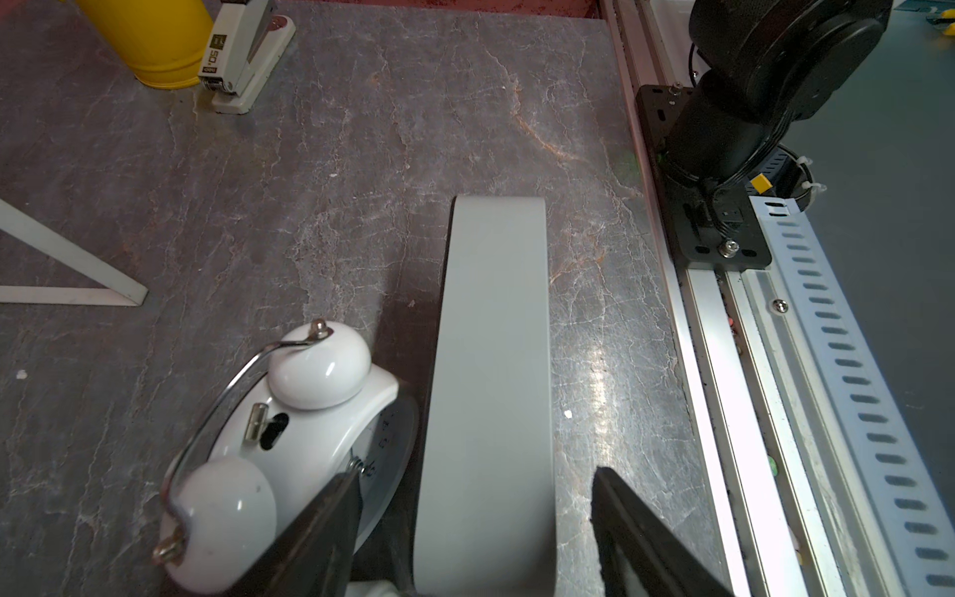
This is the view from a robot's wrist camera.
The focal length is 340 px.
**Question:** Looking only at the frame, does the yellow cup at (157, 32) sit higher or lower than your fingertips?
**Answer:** higher

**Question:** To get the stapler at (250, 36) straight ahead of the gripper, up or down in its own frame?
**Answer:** up

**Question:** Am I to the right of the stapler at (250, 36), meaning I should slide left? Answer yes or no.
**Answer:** yes

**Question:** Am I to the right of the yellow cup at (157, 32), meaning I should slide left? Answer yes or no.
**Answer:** yes

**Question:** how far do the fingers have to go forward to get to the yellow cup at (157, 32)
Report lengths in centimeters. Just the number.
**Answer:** 31.0

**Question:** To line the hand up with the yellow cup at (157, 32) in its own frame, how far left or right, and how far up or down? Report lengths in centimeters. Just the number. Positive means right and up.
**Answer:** -28.7, 15.1

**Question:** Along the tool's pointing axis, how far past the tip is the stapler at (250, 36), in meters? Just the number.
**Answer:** 0.336

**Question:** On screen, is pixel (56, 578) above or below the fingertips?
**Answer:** below

